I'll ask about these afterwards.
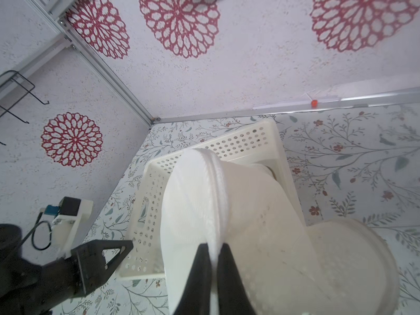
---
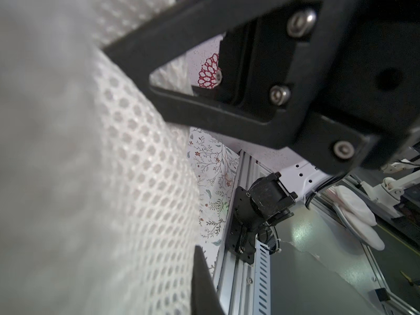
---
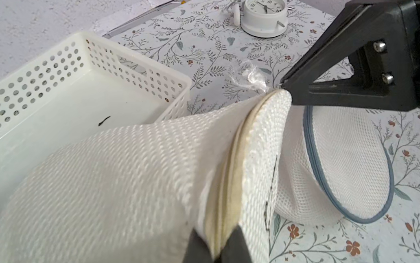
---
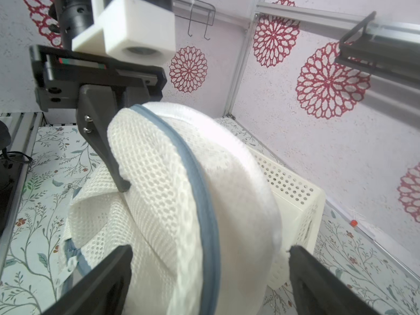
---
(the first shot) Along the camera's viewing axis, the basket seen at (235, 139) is 34.2 cm out.
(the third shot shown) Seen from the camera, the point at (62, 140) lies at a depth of 43.9 cm.
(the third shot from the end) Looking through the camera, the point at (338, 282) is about 53.2 cm away.
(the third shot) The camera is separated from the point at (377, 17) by 15.5 cm.
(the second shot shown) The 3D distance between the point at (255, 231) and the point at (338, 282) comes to 29.7 cm.
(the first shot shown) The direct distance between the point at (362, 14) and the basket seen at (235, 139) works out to 30.8 cm.
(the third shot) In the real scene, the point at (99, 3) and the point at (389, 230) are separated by 66.3 cm, point to point.
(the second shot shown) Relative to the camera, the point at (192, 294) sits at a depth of 6.0 cm.
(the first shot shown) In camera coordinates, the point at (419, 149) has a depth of 28.7 cm.
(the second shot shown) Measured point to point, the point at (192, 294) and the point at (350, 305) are 65.2 cm apart.
